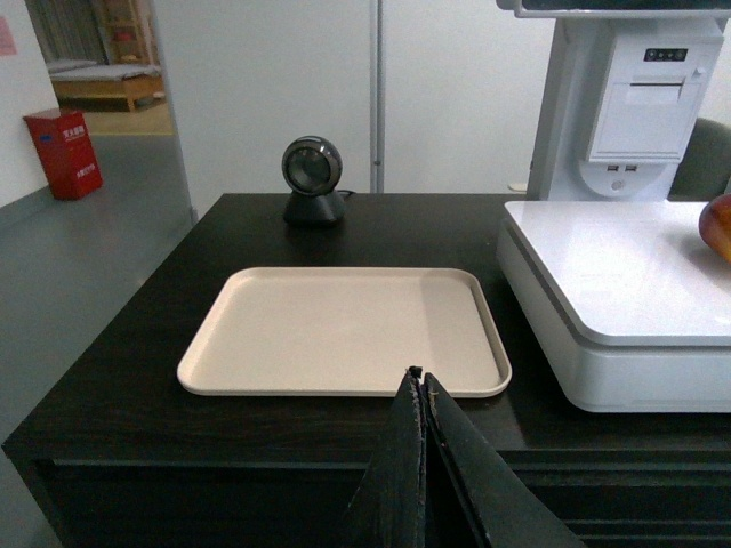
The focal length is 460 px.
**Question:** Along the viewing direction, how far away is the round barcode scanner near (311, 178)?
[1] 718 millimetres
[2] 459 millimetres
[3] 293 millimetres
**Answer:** [1] 718 millimetres

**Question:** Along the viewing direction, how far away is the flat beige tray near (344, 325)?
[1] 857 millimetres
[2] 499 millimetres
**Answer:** [2] 499 millimetres

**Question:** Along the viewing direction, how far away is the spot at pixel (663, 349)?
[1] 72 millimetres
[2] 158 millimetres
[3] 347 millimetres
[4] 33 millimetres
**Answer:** [3] 347 millimetres

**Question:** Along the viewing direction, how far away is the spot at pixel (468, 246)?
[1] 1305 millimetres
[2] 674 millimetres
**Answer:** [2] 674 millimetres

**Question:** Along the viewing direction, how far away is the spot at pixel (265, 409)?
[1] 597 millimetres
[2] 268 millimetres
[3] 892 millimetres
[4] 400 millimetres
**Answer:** [4] 400 millimetres

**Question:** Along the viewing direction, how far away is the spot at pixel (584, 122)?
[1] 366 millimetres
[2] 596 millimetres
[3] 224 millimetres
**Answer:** [2] 596 millimetres

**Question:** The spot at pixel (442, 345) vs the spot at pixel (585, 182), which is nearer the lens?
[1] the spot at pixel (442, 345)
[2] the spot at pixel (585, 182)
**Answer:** [1] the spot at pixel (442, 345)

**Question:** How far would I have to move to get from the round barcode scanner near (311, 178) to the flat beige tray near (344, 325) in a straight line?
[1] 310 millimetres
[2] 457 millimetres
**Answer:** [1] 310 millimetres

